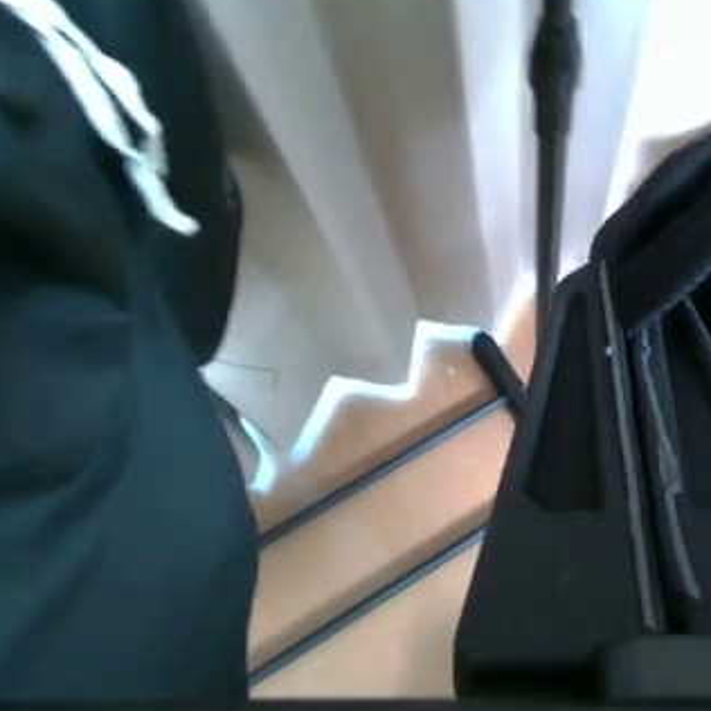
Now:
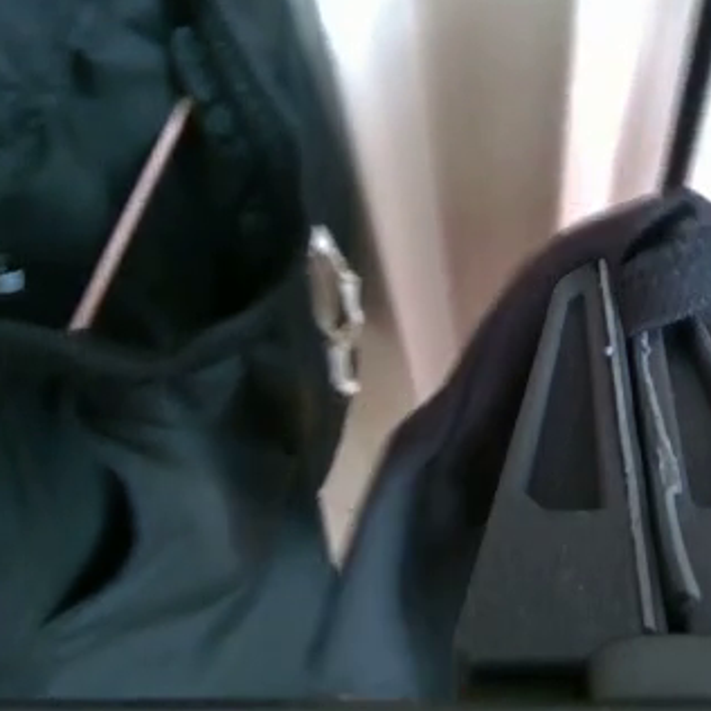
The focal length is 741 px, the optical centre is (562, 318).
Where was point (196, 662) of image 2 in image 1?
[31, 553]
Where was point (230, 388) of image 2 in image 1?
out of view
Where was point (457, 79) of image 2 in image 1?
out of view
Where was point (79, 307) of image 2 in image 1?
out of view
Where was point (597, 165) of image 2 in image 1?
out of view
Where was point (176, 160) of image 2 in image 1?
out of view
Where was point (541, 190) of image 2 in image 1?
out of view
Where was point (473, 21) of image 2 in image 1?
out of view
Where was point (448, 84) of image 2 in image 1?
out of view
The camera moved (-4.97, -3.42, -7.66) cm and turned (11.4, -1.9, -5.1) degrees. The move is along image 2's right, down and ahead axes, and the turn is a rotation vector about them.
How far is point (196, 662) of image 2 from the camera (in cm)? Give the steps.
In image 1: (31, 553)
Lens distortion: small
Without the rotation = (31, 553) rotated by (-11.4, 1.9, 5.1) degrees = (0, 668)
Shift in x = 0 − 196 = -196 px
Pixels from centre = 0 − 562 = -562 px
Depth = (focal length × move right − pixels from centre × move ahead) ÷ shift = (741 × (-4.97) − (-562) × (-7.66)) ÷ (-196) = (-3682.77 − 4304.92) ÷ (-196) = -7987.69 ÷ (-196) = 40.8 cm
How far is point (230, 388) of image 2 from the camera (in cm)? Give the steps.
In image 1: out of view, so can't triangulate
Depth by eye ≈ 31.7 cm
